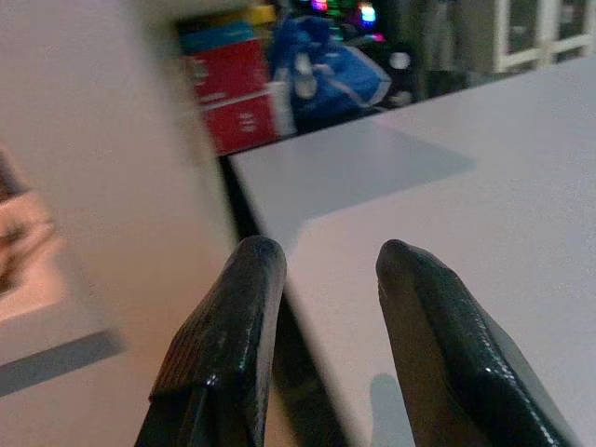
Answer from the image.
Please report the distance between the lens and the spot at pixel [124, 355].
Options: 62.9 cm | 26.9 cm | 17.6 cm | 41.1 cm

26.9 cm

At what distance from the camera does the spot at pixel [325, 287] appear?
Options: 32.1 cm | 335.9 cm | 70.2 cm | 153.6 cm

32.1 cm

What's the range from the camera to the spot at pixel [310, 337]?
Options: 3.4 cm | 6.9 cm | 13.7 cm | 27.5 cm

27.5 cm

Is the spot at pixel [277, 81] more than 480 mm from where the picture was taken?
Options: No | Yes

Yes

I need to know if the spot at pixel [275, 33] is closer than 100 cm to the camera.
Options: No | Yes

Yes

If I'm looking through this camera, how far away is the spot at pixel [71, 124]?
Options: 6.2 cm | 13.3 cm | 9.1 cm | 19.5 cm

19.5 cm

